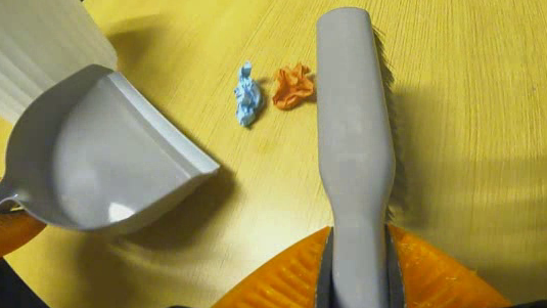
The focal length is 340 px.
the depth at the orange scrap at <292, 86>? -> 10.9 inches
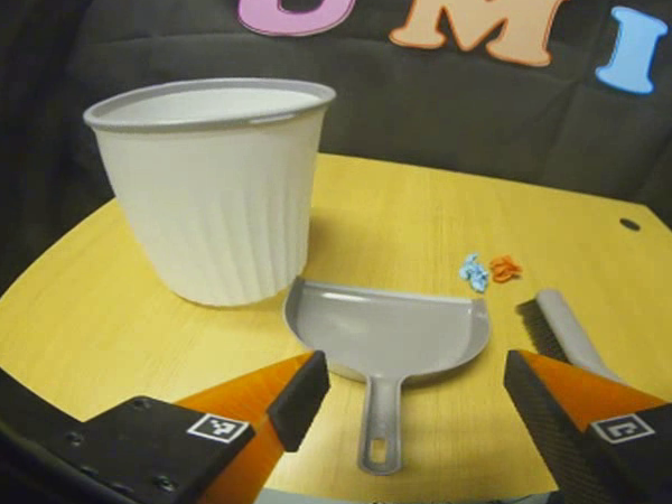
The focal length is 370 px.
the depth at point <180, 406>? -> 3.6 inches
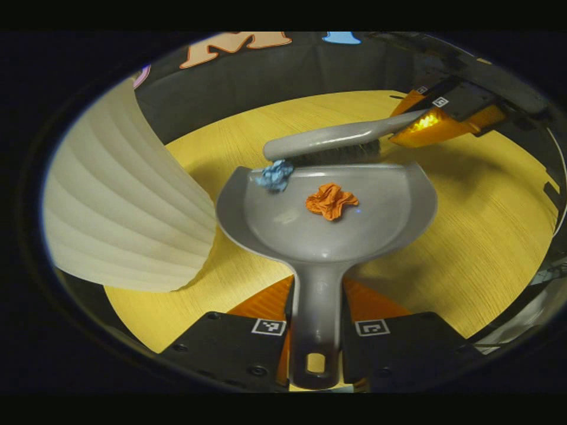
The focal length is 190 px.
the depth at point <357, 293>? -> 4.0 inches
